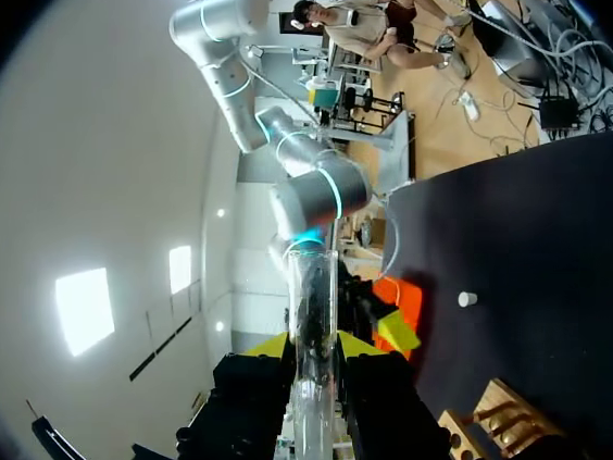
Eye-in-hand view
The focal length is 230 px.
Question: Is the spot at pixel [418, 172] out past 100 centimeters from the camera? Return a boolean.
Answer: true

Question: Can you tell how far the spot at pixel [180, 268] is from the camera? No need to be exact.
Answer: 287 centimeters, roughly.

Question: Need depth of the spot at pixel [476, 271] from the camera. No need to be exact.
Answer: That's 28 centimeters.

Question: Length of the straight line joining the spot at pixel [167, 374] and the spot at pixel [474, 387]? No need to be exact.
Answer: The distance is about 330 centimeters.

